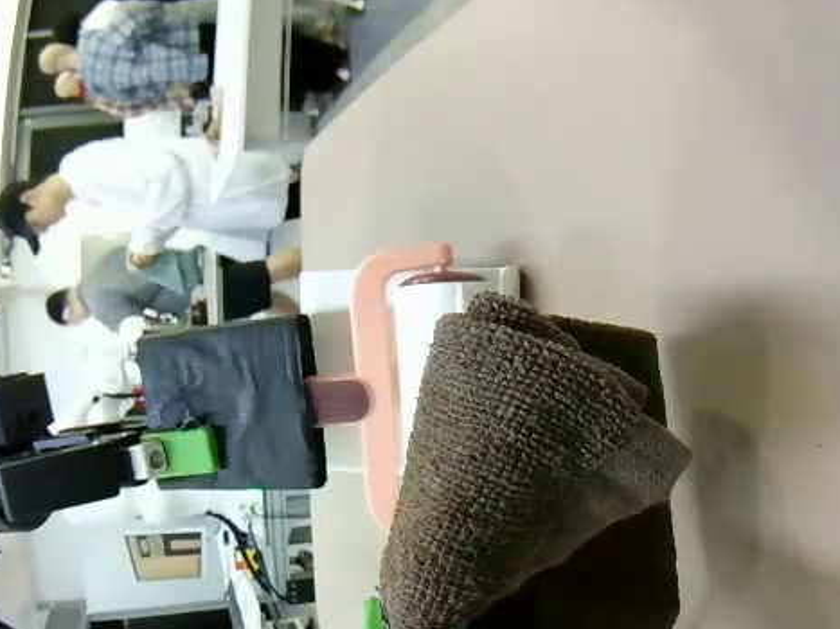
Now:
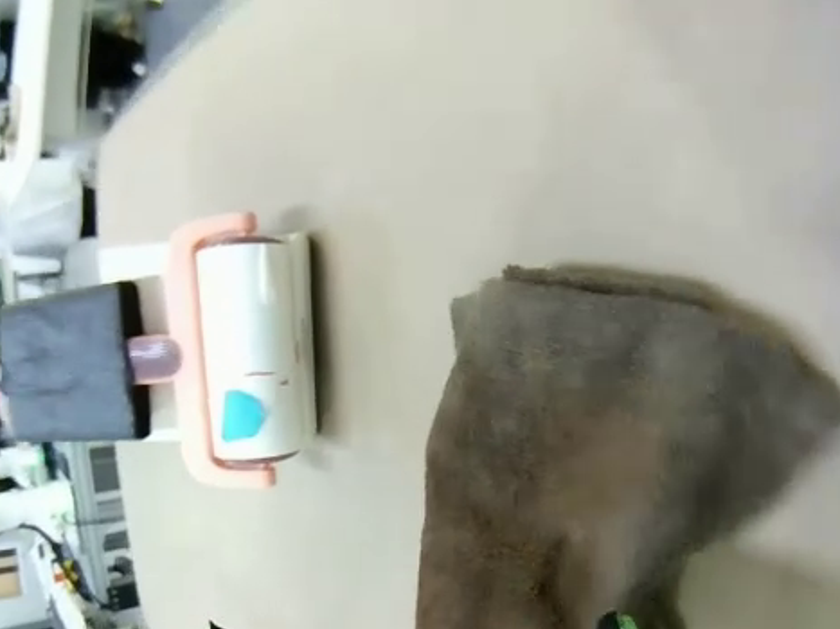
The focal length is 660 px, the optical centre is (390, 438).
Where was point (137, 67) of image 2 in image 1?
[341, 72]
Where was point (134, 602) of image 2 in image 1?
[310, 598]
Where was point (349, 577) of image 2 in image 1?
out of view
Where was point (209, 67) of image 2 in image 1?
[407, 85]
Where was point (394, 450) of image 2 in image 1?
hidden
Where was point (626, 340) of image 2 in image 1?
moved
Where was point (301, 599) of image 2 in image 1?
out of view
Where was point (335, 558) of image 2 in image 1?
hidden
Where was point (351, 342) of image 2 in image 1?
hidden
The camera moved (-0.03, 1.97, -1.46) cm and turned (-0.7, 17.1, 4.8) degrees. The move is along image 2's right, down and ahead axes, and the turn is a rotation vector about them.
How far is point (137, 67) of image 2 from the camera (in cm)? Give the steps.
Match in image 1: (341, 72)
Lens distortion: too large to triangulate
Estimated depth ≈ 298.4 cm
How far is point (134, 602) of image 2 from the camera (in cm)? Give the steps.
Match in image 1: (310, 598)
Lens distortion: too large to triangulate
Estimated depth ≈ 199.1 cm
